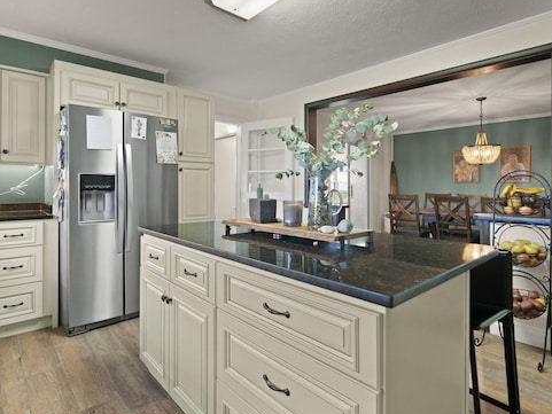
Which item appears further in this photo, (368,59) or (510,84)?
(510,84)

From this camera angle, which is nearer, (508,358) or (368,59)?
(508,358)

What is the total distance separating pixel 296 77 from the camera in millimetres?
3884

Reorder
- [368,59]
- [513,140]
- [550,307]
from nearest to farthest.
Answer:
[550,307], [368,59], [513,140]

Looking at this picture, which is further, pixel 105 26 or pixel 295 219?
pixel 105 26

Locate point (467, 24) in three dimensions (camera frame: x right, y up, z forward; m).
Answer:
(1.45, 1.39, 2.63)

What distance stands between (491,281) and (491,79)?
3306 mm

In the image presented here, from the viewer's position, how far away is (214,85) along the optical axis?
13.6ft

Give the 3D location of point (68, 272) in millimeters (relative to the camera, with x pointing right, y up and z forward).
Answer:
(-1584, -496, 2523)

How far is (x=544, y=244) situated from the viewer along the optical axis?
259cm

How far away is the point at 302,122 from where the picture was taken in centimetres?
434

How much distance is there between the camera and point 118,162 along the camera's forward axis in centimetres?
269

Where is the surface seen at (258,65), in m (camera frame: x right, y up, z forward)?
(-0.19, 1.47, 3.48)

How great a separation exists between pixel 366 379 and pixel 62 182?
8.49ft

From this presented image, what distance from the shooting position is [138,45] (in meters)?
2.91

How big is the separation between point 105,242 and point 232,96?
112 inches

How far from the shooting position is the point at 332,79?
3.96 m

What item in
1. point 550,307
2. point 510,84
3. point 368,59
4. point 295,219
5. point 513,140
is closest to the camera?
point 295,219

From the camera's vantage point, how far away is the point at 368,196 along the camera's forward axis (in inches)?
268

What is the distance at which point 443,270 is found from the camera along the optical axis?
1.07 meters

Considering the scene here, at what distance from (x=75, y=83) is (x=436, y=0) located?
9.13 ft

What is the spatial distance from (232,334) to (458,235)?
4.10 meters

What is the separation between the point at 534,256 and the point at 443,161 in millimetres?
4572
